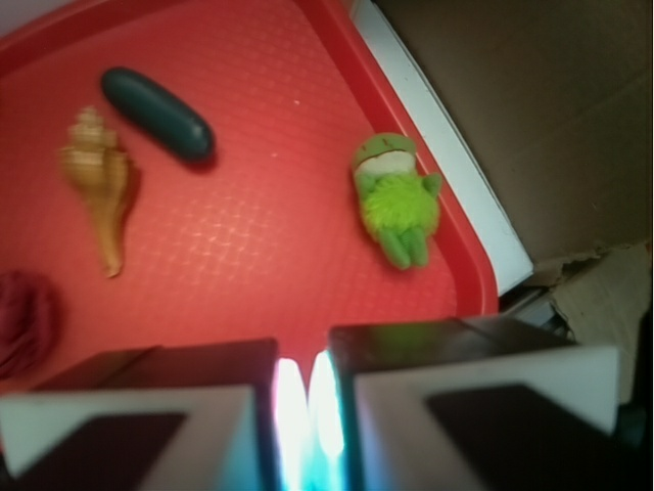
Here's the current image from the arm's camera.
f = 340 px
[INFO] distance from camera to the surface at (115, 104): 173 mm.
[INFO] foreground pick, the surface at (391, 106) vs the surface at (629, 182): The surface at (629, 182).
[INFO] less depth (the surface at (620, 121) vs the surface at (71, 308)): The surface at (620, 121).
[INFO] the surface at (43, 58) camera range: 182 mm.
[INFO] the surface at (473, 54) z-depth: 188 mm.
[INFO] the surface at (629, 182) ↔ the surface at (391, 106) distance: 126 mm.
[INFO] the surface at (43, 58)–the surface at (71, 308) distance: 149 mm.
